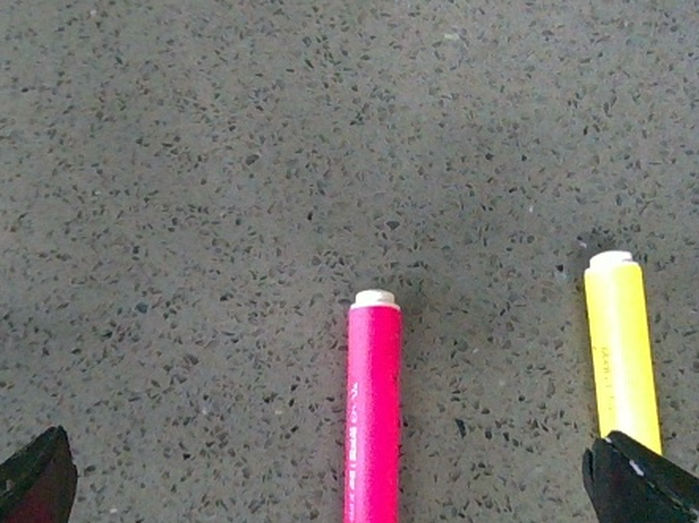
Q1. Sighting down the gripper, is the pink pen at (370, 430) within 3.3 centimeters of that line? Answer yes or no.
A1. No.

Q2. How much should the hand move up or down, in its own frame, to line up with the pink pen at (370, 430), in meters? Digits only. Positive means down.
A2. 0.049

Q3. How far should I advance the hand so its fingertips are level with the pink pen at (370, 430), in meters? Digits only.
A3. 0.061

